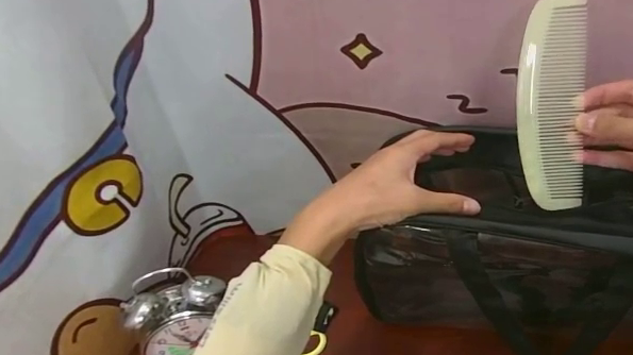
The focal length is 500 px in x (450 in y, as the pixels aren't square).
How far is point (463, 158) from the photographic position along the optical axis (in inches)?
22.15

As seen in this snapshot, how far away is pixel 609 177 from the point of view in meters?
0.418

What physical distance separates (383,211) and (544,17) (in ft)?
0.709

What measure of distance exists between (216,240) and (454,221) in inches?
20.81

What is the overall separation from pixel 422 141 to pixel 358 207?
104 millimetres

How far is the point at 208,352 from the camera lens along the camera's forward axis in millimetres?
366

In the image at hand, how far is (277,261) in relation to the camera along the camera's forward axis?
15.42 inches

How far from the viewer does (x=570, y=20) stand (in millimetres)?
378

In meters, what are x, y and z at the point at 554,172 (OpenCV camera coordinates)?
(0.201, -0.007, 0.400)

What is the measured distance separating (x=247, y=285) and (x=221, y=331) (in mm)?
39

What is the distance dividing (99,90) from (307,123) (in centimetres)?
20.2

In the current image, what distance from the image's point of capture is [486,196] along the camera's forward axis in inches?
21.60

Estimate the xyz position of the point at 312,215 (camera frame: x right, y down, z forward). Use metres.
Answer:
(-0.003, 0.033, 0.410)

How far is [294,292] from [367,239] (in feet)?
0.394

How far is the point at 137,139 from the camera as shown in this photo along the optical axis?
2.068 feet

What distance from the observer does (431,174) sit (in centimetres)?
57.5

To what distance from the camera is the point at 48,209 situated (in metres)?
0.538

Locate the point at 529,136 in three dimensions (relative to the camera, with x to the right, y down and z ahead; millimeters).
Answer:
(176, -41, 399)
